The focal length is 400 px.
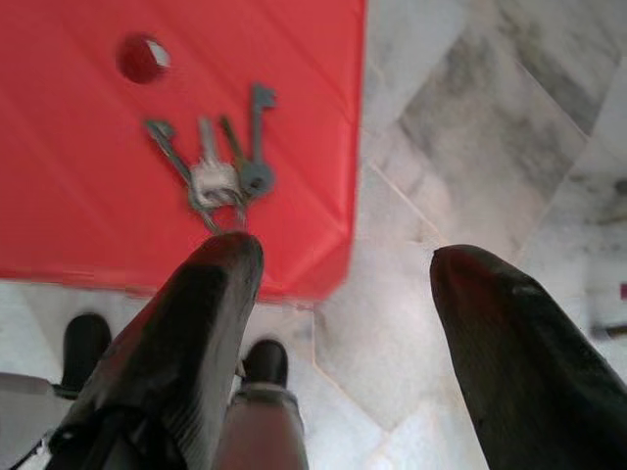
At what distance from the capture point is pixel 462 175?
0.687 meters

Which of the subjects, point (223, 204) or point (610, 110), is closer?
point (223, 204)

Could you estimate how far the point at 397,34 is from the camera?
0.703 metres

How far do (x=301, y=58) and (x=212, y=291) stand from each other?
18.6 centimetres

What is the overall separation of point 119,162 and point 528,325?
0.200m

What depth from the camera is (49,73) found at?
0.675ft

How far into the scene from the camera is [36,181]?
20.0 centimetres

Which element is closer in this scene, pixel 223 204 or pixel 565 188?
pixel 223 204

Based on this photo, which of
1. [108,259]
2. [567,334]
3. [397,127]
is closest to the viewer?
[567,334]

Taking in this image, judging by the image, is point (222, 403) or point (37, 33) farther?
point (37, 33)

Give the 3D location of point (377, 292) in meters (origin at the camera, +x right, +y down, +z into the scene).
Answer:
(0.116, 0.102, 0.648)

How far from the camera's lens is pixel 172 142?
20.6 cm

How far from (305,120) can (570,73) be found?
0.754m

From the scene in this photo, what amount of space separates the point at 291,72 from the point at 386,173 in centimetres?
48.0

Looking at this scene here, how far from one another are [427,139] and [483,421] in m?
0.670

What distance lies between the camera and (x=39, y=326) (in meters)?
0.599

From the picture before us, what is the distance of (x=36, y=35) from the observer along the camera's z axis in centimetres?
20.7

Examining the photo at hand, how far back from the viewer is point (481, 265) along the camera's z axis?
8.2 centimetres

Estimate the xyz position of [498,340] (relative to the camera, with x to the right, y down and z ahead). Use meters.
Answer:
(0.033, 0.019, 0.067)

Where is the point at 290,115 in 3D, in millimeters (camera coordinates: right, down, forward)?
(-9, -63, 214)

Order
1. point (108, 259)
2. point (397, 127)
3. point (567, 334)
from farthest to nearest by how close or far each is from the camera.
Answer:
point (397, 127), point (108, 259), point (567, 334)

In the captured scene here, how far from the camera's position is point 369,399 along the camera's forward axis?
24.69 inches

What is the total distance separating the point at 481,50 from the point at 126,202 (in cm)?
73.2
